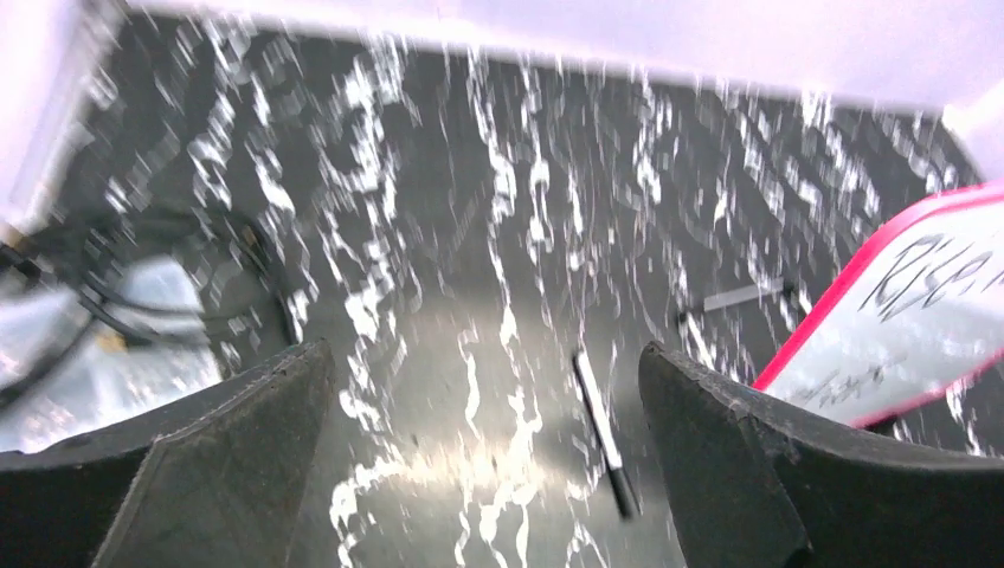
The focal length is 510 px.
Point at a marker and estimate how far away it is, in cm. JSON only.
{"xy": [625, 496], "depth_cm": 40.9}
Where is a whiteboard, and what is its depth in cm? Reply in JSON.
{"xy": [898, 336], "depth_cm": 31.7}
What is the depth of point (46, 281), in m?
0.36
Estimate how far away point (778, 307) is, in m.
0.53
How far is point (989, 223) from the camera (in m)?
0.24
